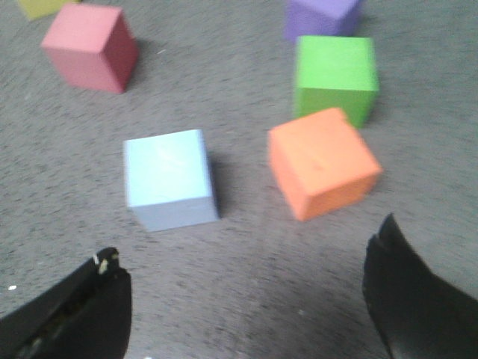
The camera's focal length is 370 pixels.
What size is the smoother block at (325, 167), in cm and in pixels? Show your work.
Physical span ≈ 8.4 cm
Edge pixels: (305, 116), (341, 207)
Span in pixels = √((341 - 305)² + (207 - 116)²) = 98 px
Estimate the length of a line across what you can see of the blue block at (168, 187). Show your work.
Physical span ≈ 7.8 cm
Edge pixels: (159, 135), (175, 226)
Span in pixels = √((175 - 159)² + (226 - 135)²) = 92 px
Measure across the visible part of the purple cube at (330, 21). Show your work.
Physical span ≈ 7.5 cm
Edge pixels: (286, 21), (358, 21)
Span in pixels = 358 - 286 = 72 px
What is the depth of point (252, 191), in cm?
33.4
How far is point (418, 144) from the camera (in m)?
0.350
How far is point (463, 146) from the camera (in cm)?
34.8
